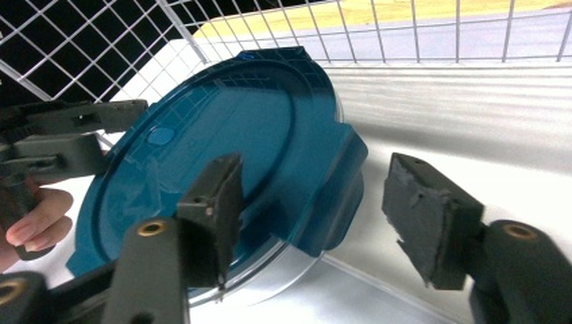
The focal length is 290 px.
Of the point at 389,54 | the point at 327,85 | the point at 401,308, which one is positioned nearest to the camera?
the point at 327,85

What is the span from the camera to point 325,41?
0.30 metres

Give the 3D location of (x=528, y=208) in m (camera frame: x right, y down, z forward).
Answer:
(0.109, 0.021, 0.130)

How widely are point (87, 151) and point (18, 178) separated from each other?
1.77 inches

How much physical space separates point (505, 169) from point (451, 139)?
0.102ft

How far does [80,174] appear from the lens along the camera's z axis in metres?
0.16

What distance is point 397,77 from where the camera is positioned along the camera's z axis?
21.5cm

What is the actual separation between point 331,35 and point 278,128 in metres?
0.22

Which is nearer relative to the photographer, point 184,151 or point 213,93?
point 184,151

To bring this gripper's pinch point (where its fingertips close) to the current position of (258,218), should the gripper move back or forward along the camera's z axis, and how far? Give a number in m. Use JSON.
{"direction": "back", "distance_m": 0.023}

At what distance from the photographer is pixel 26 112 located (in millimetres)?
218

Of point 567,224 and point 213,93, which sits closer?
point 567,224

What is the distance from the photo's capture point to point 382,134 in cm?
19.0

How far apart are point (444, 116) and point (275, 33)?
0.846 feet

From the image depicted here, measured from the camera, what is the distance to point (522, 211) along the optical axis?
131 millimetres

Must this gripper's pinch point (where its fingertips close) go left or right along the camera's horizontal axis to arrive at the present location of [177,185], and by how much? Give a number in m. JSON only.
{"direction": "left", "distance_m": 0.060}

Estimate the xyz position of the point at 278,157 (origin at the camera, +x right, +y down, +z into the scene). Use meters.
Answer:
(-0.002, -0.001, 0.100)

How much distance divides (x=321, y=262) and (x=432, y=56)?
0.17 meters

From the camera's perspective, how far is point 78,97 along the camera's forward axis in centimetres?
51.5

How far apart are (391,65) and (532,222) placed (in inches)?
5.61

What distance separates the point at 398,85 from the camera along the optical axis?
0.21 metres

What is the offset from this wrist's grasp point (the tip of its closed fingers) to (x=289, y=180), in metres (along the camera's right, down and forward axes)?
(-0.008, -0.001, -0.022)

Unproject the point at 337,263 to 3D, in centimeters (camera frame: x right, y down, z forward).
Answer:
(3.0, 5.8, 16.6)

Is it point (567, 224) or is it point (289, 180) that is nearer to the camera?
point (289, 180)

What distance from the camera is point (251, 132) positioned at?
5.14 inches

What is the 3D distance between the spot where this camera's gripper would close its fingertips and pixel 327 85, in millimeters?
38

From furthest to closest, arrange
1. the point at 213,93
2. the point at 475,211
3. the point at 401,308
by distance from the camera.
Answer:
the point at 213,93
the point at 401,308
the point at 475,211
